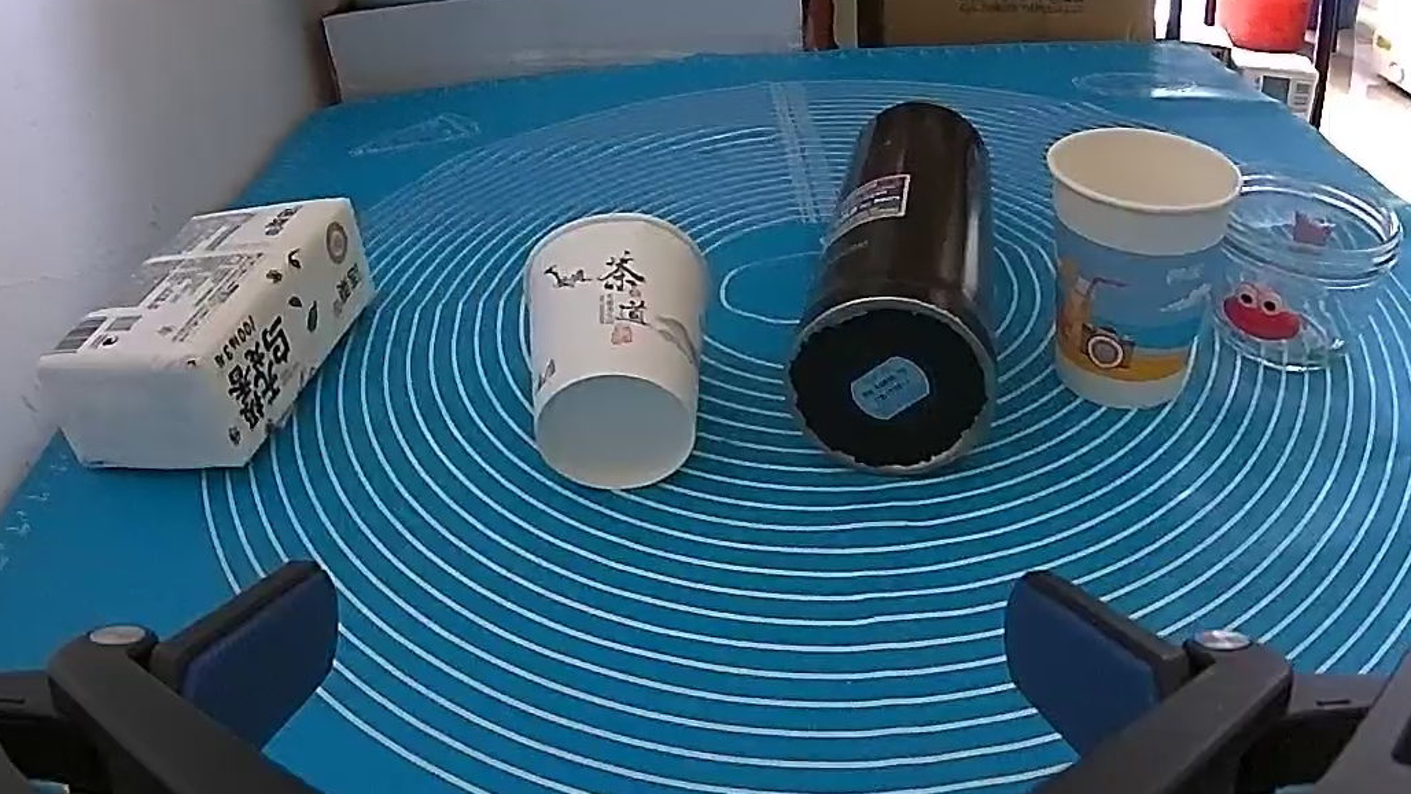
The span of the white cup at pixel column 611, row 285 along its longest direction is 0.095 m.
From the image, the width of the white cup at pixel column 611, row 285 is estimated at 0.054 m.
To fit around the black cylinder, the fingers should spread 0.055 m.
